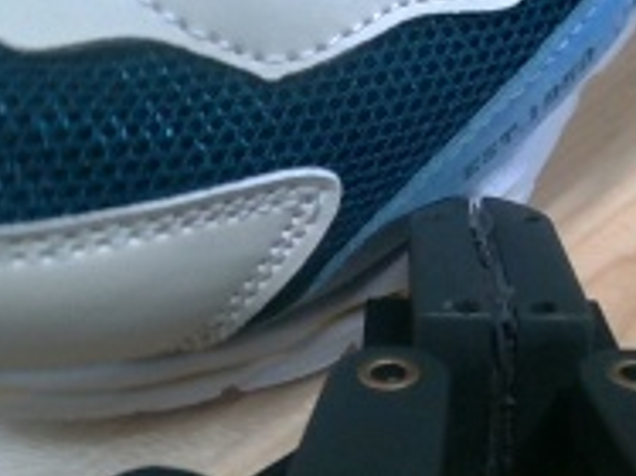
When the spot at column 613, row 232 and the spot at column 311, row 440 are compared by camera distance, the farther is the spot at column 613, row 232.
From the camera's viewpoint, the farther of the spot at column 348, row 365 and the spot at column 450, row 164 is the spot at column 450, row 164.
The spot at column 236, row 73 lies at roughly 9.6 cm from the camera.
Measured from the camera, the spot at column 579, row 141 is 14.5 cm away.
The z-distance from the camera to the spot at column 90, row 277 is 9.0 cm.
